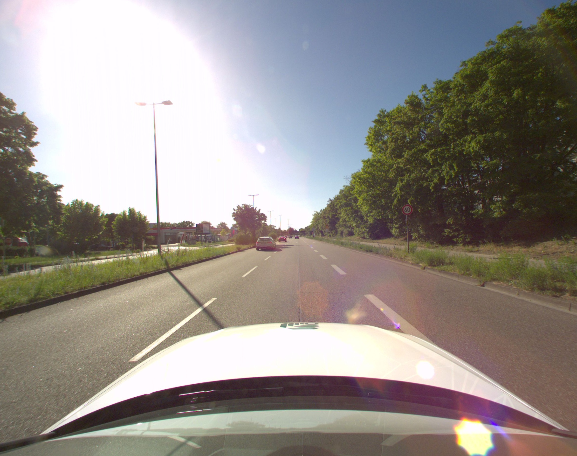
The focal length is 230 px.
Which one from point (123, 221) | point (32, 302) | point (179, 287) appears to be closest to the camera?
point (32, 302)

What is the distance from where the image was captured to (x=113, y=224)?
46.3 meters

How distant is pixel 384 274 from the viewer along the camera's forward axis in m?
8.53

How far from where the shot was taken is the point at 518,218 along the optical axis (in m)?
11.0

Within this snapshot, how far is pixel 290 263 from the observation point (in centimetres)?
1300

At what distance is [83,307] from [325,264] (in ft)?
30.4

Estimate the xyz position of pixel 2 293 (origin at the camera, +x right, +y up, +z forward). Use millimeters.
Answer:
(-6396, -1451, 5427)

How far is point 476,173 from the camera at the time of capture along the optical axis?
17.7 metres

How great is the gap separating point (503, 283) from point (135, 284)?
35.7ft

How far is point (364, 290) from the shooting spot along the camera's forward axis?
6.27 m

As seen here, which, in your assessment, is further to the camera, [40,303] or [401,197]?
[401,197]

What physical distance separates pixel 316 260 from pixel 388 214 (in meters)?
14.9

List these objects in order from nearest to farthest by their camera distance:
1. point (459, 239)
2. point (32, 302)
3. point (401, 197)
point (32, 302), point (459, 239), point (401, 197)

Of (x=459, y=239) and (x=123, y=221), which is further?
(x=123, y=221)

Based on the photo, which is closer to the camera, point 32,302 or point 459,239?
point 32,302

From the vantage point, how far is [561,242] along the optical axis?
9.49m

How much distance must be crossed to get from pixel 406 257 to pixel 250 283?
8.46 metres

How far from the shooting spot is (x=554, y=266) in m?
5.79

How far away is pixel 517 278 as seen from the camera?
211 inches

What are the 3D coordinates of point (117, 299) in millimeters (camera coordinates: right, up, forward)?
(-4333, -1804, 6073)

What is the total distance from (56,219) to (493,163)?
37.5 m

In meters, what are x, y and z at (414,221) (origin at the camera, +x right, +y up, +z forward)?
(10.61, 0.56, 19.37)

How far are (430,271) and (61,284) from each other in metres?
11.9
